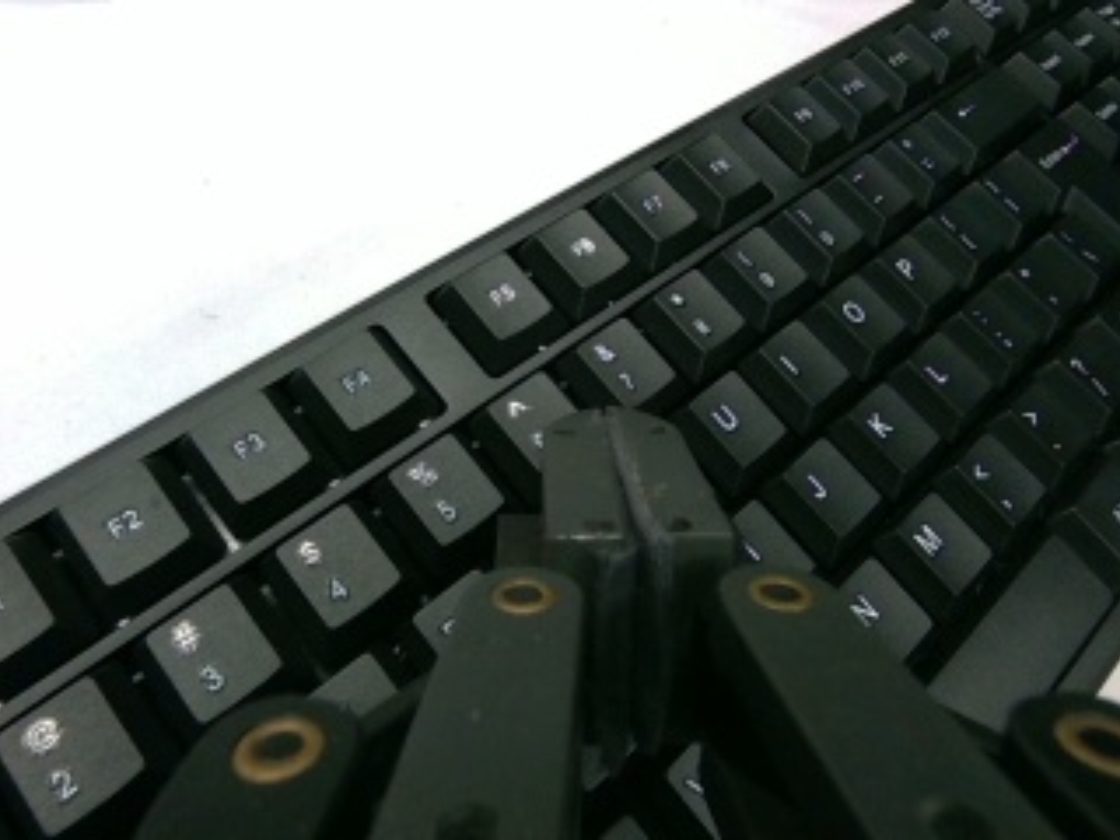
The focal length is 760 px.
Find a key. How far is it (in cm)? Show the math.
Position in the image: (365, 397)
Edge pixels: (333, 351), (393, 441)
Span in pixels = √((393 − 333)² + (441 − 351)²) = 108 px
Physical span ≈ 1.7 cm
Depth = focal length × physical span / span in pixels = 760 × 1.7 / 108 = 12.0 cm
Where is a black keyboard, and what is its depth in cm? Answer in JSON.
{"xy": [925, 274], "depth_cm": 15.3}
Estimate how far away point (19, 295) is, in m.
0.14
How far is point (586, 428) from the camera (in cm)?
9.7
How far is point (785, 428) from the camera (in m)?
0.13
